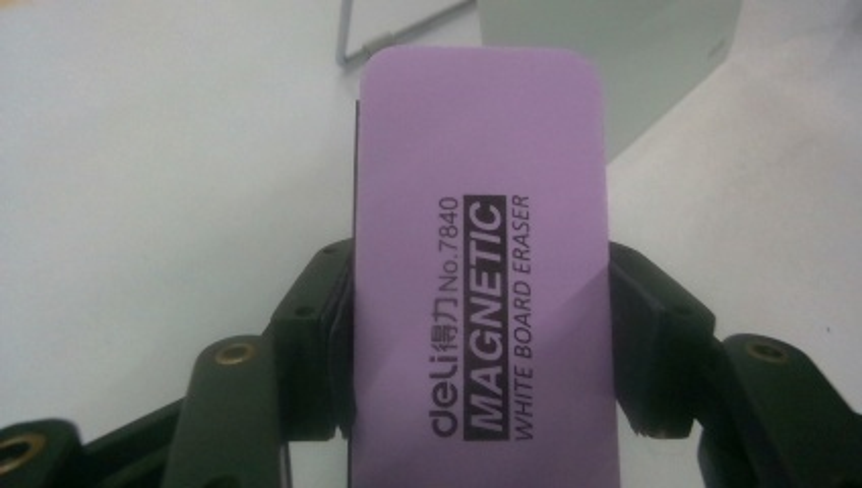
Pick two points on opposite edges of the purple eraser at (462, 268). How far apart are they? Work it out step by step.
Real size ≈ 4.9 cm
Opposite edges: (356, 268), (606, 268)
Apparent size = 606 - 356 = 250 px
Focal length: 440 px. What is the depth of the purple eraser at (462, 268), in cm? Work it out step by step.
Distance from the camera = focal length · real size / apparent size = 440 · 4.9 / 250 = 8.6 cm
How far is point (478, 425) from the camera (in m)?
0.081
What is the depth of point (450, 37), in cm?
25.8
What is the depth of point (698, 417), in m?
0.072
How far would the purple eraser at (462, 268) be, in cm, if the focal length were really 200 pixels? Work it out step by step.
Distance from the camera = focal length · real size / apparent size = 200 · 4.9 / 250 = 3.9 cm
